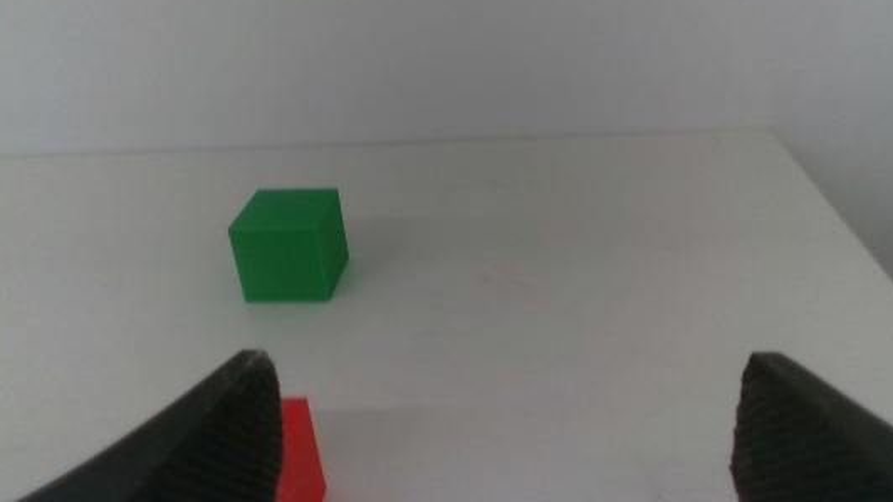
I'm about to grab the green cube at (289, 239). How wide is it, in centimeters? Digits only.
7.0
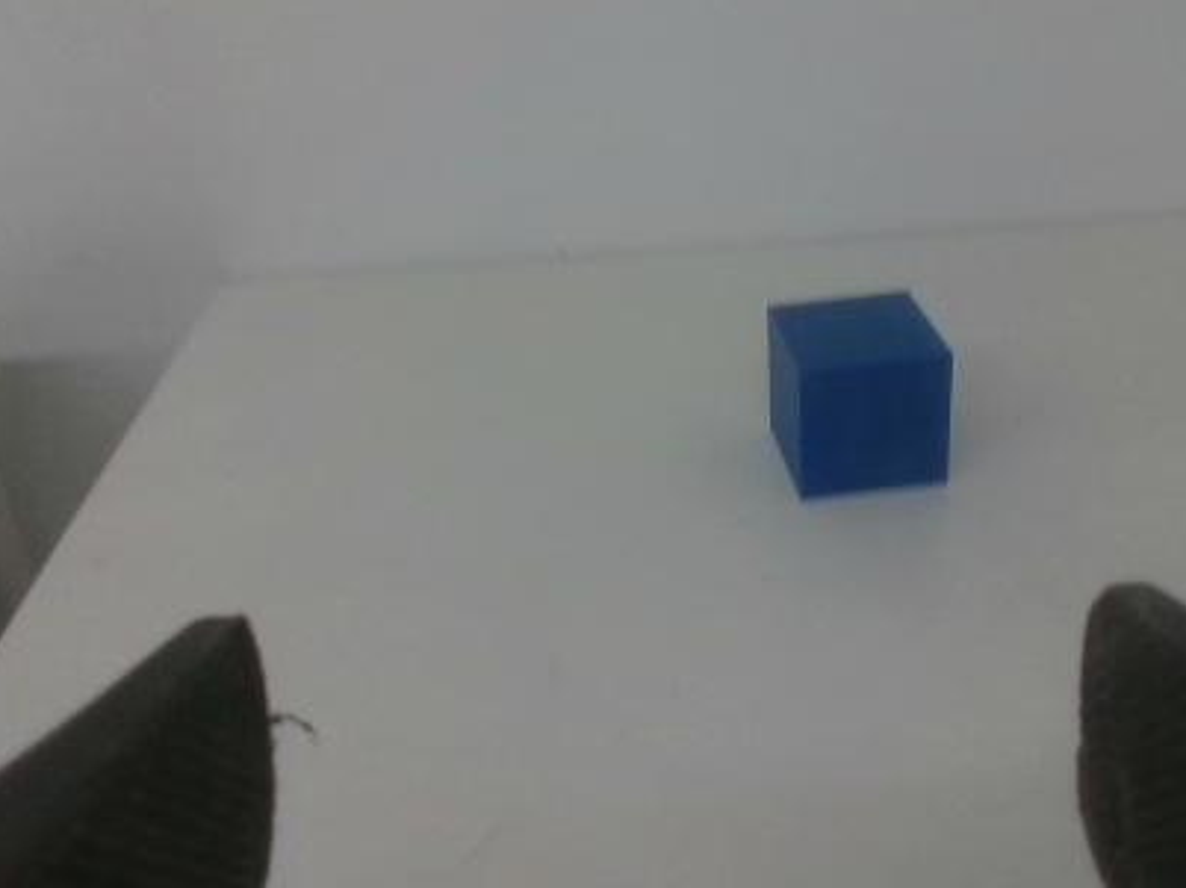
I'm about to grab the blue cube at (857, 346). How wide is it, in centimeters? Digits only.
6.0
